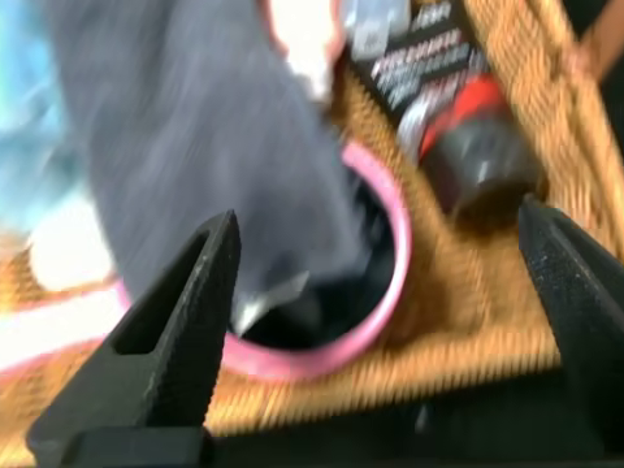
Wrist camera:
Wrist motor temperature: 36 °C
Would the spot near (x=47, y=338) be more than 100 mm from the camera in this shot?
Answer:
yes
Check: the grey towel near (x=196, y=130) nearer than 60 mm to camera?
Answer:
no
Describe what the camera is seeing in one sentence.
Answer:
Two black gripper fingers are over a tan woven surface with a dark grey-blue cloth lying across a pink-rimmed round item, and assorted small items around it.
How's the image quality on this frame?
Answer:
Blurry, with motion smear
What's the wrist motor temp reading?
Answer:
36 °C
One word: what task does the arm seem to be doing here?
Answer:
Tidying
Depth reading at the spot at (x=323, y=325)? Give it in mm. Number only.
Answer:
146
